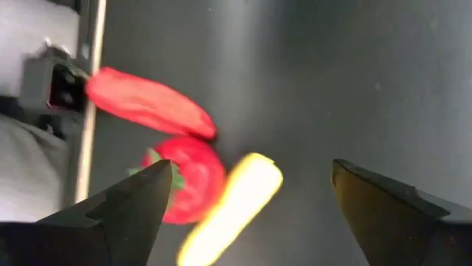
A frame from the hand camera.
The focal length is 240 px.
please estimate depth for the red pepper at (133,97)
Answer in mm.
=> around 208 millimeters
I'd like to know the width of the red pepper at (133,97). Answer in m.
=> around 0.04 meters
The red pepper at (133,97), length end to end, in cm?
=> around 12 centimeters
